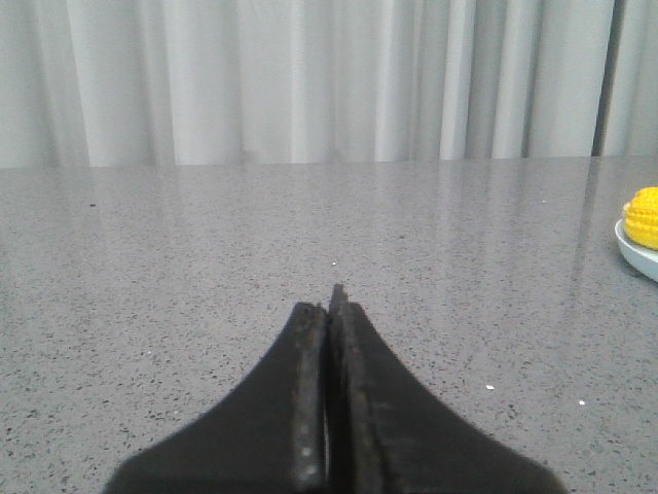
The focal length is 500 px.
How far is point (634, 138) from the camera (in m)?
0.821
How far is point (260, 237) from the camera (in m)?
0.479
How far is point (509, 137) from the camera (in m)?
0.804
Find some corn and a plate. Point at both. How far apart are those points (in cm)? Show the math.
Corn: pixel (641, 211), depth ≈ 41.6 cm
Plate: pixel (641, 257), depth ≈ 37.7 cm
Gap across the image ≈ 4.2 cm
Depth gap = 41.6 - 37.7 = 3.9 cm
Total distance = √(gap across the image² + depth gap²) = √(4.2² + 3.9²) = 5.7 cm
